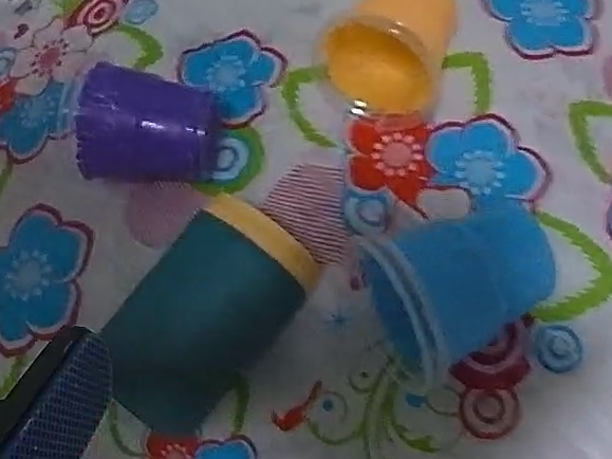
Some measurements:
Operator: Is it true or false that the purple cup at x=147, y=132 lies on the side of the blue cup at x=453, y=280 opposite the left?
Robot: false
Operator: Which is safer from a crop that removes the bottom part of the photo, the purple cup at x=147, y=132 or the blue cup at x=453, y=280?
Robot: the purple cup
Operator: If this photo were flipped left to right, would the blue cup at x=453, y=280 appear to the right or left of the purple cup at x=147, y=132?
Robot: left
